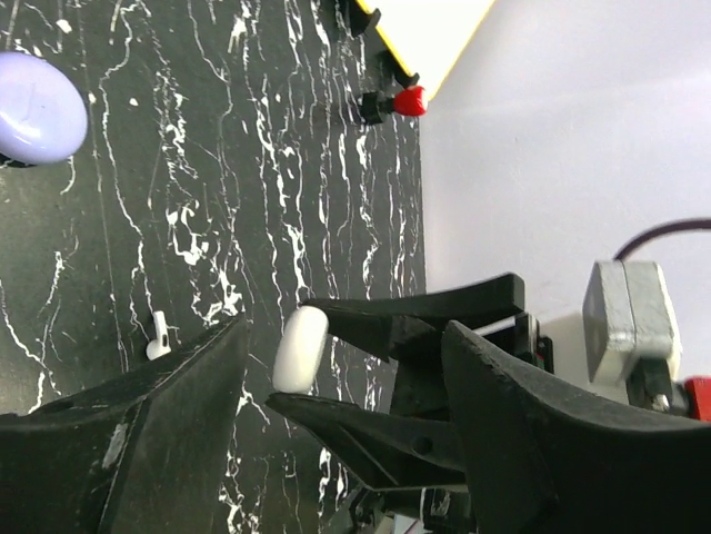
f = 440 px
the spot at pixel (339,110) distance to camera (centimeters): 49.3
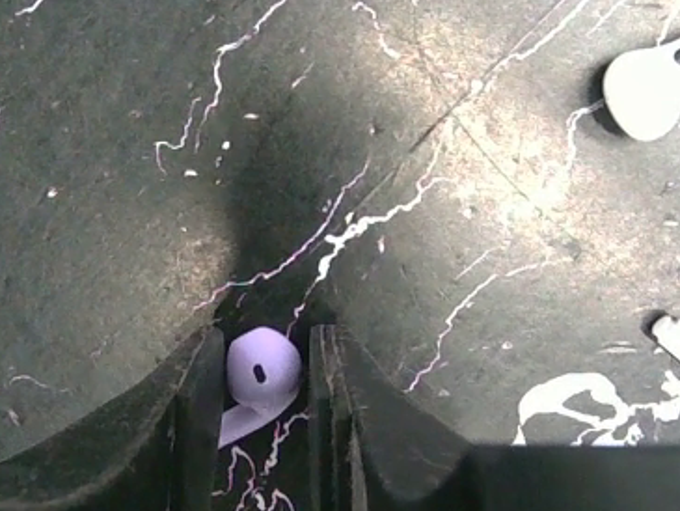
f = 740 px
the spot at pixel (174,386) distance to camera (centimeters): 10.4
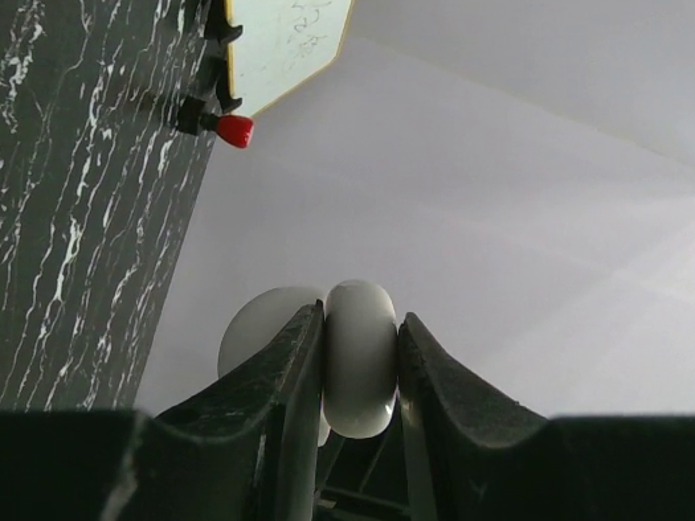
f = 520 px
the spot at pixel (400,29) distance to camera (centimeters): 79.2
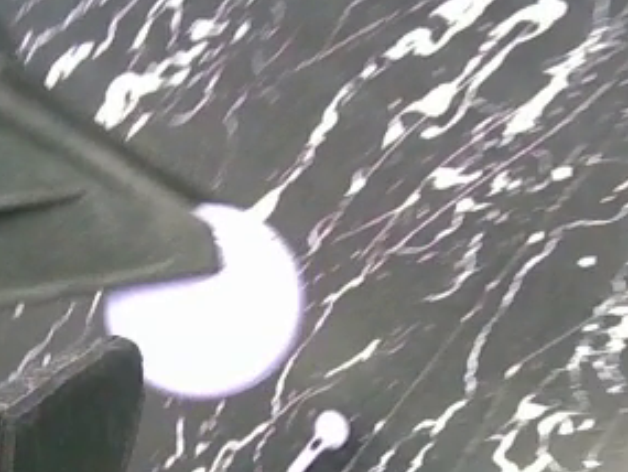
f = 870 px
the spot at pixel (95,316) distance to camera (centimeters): 45.5
